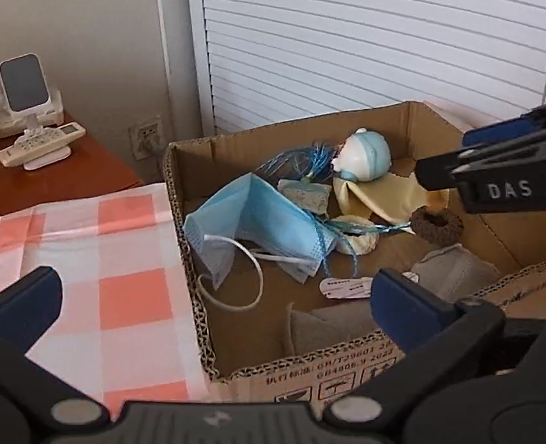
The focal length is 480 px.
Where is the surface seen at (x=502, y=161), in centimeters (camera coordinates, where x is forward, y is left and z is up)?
(16.3, -8.7, 2.0)

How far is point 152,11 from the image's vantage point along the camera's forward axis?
911 millimetres

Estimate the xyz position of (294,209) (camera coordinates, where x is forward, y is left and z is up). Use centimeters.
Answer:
(34.7, -1.6, 0.9)

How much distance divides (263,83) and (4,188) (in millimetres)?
512

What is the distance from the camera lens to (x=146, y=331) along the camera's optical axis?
0.331 meters

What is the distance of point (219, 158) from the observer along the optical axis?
0.421m

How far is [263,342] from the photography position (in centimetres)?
30.3

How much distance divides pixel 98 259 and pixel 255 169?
0.164m

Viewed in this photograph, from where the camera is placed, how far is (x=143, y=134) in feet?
3.427

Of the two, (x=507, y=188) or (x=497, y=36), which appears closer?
(x=507, y=188)

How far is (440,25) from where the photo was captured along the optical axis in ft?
1.786

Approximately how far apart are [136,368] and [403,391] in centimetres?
27.0

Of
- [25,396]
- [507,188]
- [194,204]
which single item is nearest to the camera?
[25,396]

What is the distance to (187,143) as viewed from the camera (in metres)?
0.402

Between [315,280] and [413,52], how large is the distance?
404 millimetres

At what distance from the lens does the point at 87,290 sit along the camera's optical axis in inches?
14.14

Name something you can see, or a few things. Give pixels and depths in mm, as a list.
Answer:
- pink-and-white checked cloth [120, 241]: 408 mm

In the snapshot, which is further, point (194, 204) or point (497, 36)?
point (497, 36)
